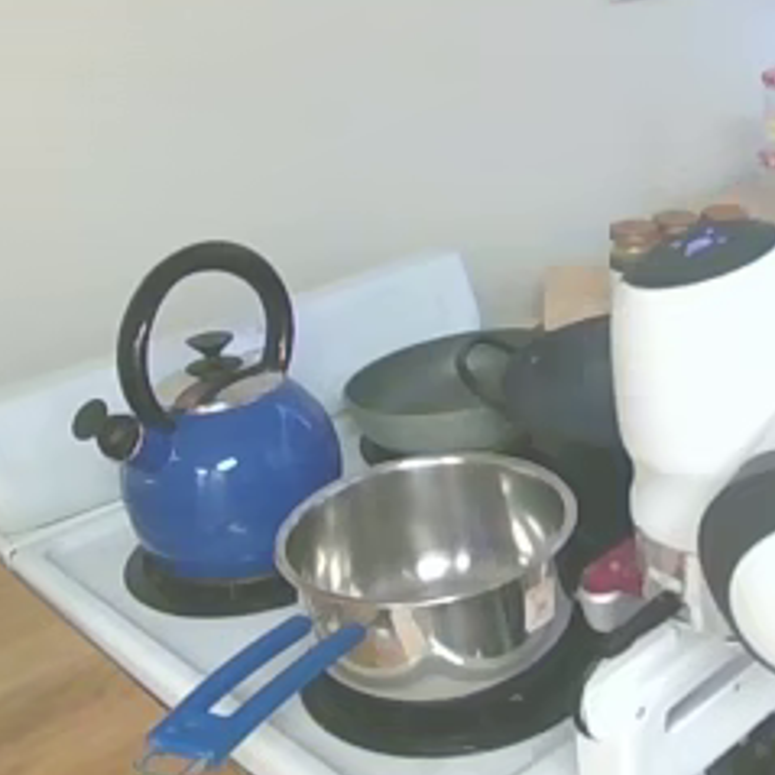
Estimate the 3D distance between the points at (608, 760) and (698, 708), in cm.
5.1
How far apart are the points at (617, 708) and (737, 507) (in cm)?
15.8
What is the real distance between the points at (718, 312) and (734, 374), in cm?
2.7
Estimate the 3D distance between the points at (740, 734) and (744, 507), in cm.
22.6
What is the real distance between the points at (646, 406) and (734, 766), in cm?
21.6
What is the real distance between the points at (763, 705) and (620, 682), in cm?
10.0
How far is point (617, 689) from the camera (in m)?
0.56
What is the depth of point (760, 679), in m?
0.61
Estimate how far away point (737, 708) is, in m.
0.61
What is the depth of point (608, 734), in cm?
56.4
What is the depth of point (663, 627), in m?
0.58
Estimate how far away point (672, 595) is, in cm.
57.4
